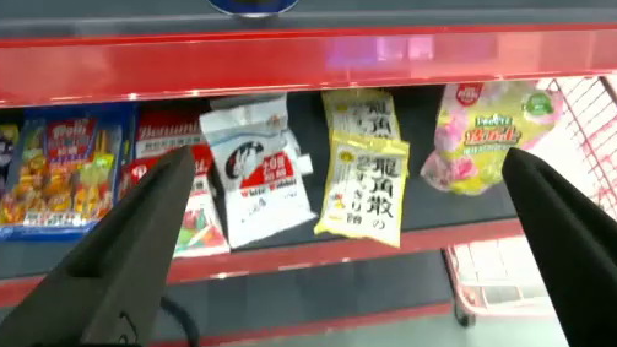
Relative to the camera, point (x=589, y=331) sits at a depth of 83 mm.
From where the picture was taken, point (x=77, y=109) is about 662 mm away.
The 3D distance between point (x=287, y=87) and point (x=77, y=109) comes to 534 mm.
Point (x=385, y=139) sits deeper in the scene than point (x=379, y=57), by 429 mm.
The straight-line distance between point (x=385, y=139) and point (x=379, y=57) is 438 mm.
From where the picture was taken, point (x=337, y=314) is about 951 mm away.
